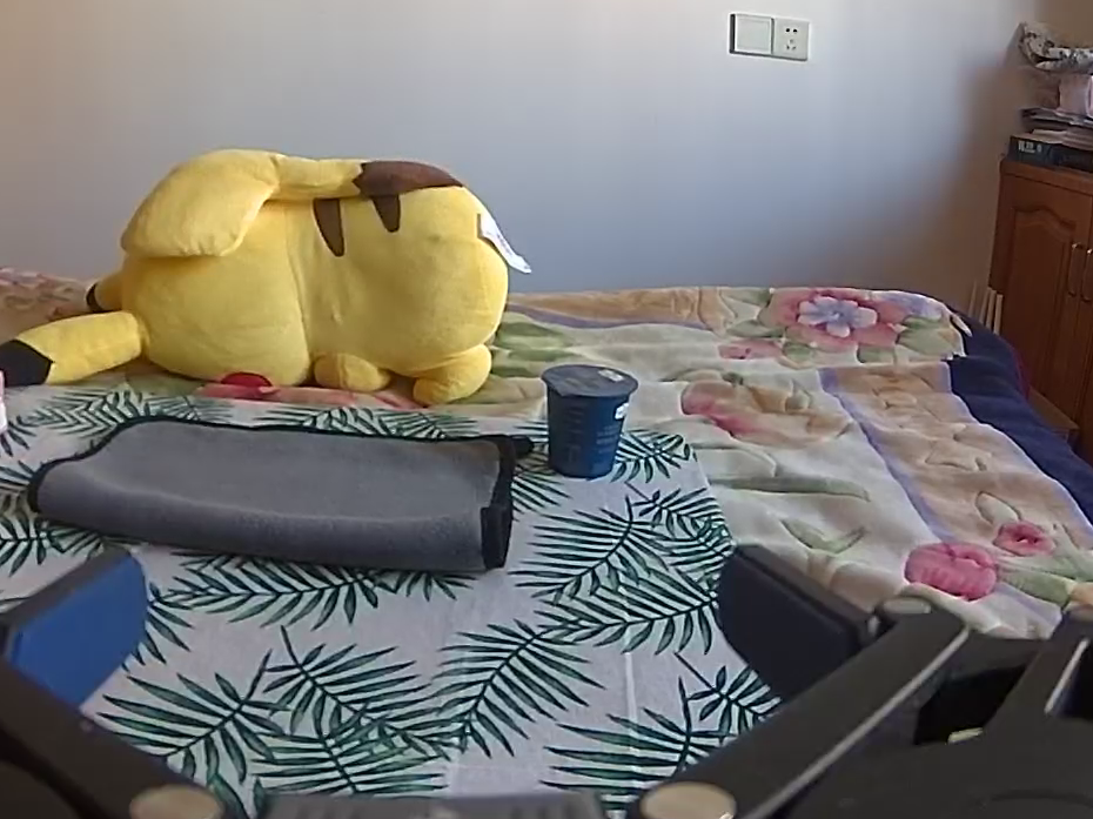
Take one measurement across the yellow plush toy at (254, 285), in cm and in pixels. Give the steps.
True size ≈ 21.8 cm
Edges: (251, 372), (261, 152)
Size in the image = sqrt((261 - 251)^2 + (372 - 152)^2) = 220 px
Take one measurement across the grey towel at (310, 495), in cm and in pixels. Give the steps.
True size ≈ 30.3 cm
Edges: (35, 480), (510, 506)
Size in the image = sqrt((510 - 35)^2 + (506 - 480)^2) = 476 px
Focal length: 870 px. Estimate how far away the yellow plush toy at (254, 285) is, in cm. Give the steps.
Depth = focal length * true size / size in the image = 870 * 21.8 / 220 = 86.2 cm
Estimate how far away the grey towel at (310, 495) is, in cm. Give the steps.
Depth = focal length * true size / size in the image = 870 * 30.3 / 476 = 55.4 cm
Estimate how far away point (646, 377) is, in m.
0.89
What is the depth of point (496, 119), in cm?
177.1
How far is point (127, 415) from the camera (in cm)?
69.4
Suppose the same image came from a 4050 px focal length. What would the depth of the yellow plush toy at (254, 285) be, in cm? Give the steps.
Depth = focal length * true size / size in the image = 4050 * 21.8 / 220 = 401.3 cm
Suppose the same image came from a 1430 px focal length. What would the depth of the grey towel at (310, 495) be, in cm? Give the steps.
Depth = focal length * true size / size in the image = 1430 * 30.3 / 476 = 91.0 cm
